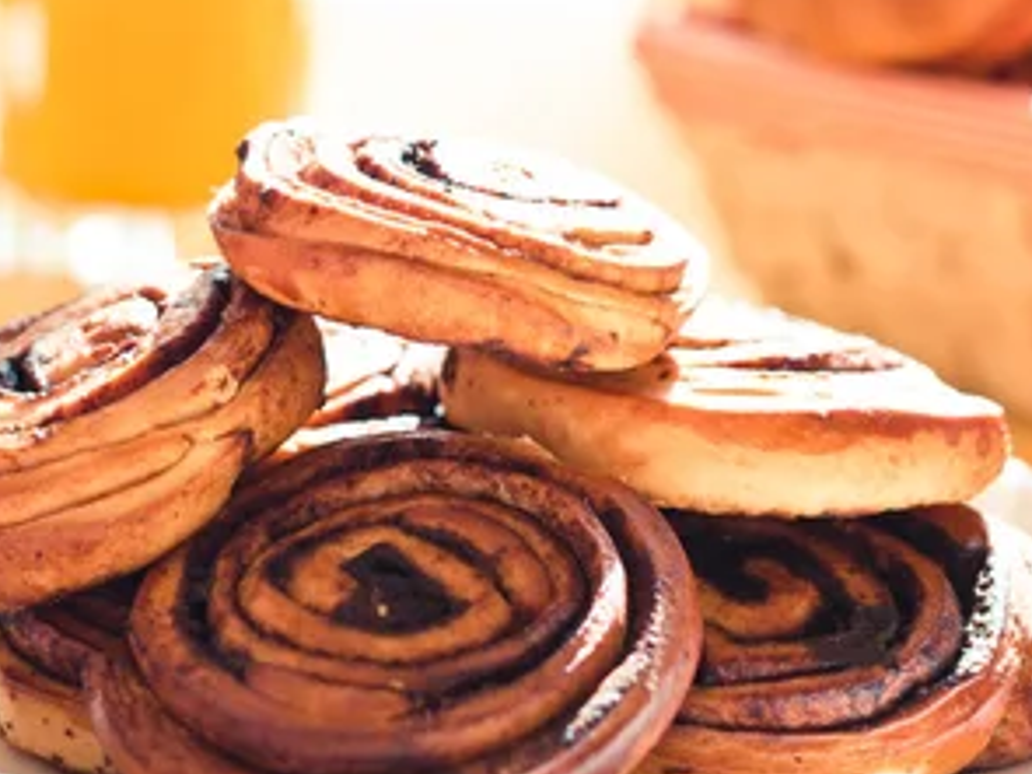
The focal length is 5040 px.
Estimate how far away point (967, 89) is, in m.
0.96
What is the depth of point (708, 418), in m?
0.75
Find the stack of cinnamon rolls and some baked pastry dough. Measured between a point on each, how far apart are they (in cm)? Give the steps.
Stack of cinnamon rolls: at (470, 523), depth ≈ 73.3 cm
Baked pastry dough: at (400, 642), depth ≈ 71.0 cm
Offset across the image ≈ 1.7 cm
Depth offset = 73.3 - 71.0 = 2.3 cm
Total distance = sqrt(offset across the image^2 + depth offset^2) = sqrt(1.7^2 + 2.3^2) = 2.9 cm
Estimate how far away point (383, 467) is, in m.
0.75
